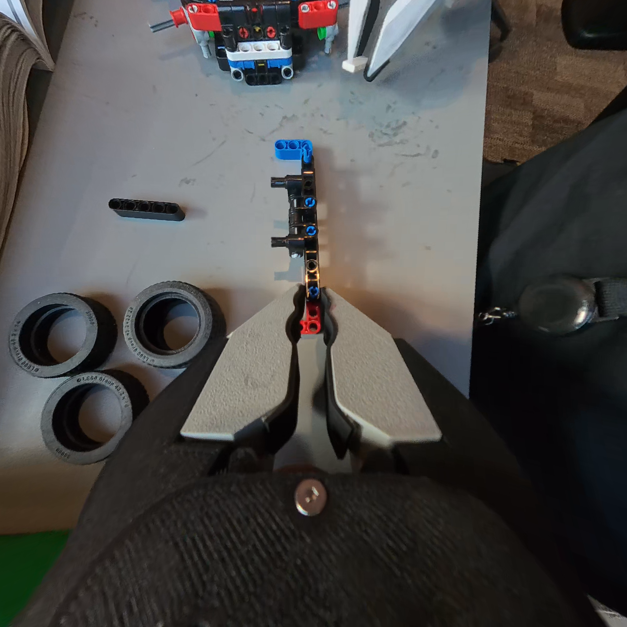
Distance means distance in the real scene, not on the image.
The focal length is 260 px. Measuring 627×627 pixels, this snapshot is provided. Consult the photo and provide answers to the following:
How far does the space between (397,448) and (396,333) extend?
0.098 m

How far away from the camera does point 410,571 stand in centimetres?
4.1

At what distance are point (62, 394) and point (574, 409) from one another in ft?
0.823

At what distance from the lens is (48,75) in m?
0.168

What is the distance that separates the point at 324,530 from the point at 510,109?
4.783 feet

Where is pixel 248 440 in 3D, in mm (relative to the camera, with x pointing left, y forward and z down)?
(16, 65, 31)

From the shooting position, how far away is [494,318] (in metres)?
0.161

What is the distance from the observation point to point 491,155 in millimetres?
957

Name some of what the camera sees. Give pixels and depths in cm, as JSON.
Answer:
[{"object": "grey table", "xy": [203, 135], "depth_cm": 16.8}, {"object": "loose black beam", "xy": [146, 209], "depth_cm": 15.4}, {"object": "car model", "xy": [261, 37], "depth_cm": 15.7}, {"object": "long black beam assembly", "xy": [309, 217], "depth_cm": 14.1}]

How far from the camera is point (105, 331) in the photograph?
0.136m

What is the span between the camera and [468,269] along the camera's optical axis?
0.531ft

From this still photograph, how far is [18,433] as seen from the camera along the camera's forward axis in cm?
13.4

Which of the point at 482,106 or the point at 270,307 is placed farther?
the point at 482,106

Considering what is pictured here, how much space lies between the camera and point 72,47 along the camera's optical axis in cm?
17.2

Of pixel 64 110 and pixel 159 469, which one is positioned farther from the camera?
pixel 64 110

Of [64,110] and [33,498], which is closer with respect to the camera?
[33,498]

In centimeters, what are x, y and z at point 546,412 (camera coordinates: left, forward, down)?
(-12.5, 14.1, 5.3)

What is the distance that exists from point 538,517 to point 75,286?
0.209m
